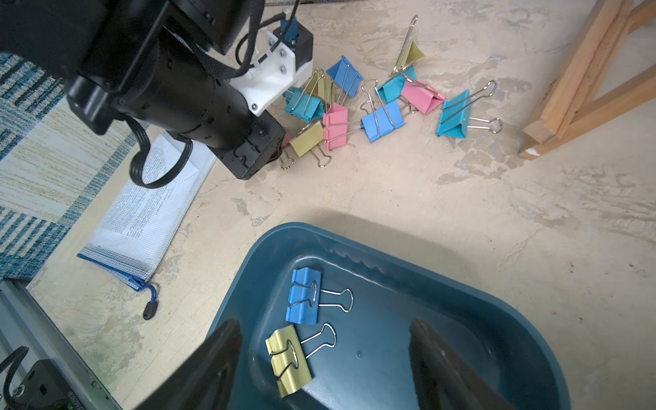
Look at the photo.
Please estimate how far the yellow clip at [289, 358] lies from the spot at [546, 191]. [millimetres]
302mm
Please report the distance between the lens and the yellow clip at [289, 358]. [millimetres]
217mm
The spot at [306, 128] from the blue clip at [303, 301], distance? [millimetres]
217mm
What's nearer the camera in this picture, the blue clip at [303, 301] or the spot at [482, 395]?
The spot at [482, 395]
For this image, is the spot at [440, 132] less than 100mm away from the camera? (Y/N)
N
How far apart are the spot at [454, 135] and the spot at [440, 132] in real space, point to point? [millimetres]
16mm
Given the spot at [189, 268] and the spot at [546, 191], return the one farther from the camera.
The spot at [189, 268]
